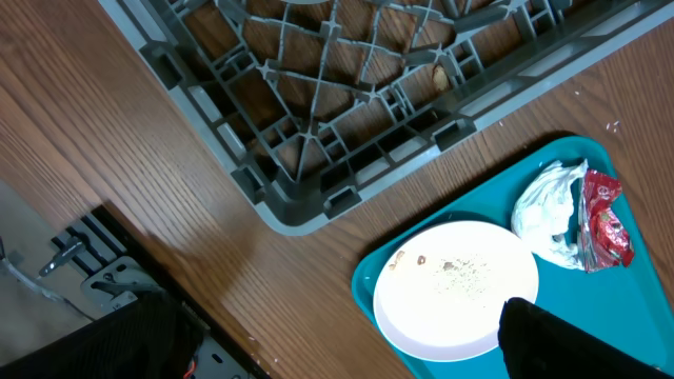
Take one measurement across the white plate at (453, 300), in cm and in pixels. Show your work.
Real size ~ 18.6 cm
Edges: (402, 351), (504, 228)
Size in pixels = sqrt((504 - 402)**2 + (351 - 228)**2) = 160 px
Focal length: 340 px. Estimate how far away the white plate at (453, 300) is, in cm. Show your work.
Distance from the camera = focal length * real size / size in pixels = 340 * 18.6 / 160 = 39.5 cm
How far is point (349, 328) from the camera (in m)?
0.416
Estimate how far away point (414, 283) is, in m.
0.392
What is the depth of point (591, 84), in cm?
33.6
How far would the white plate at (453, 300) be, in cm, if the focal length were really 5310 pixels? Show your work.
Distance from the camera = focal length * real size / size in pixels = 5310 * 18.6 / 160 = 617.3 cm
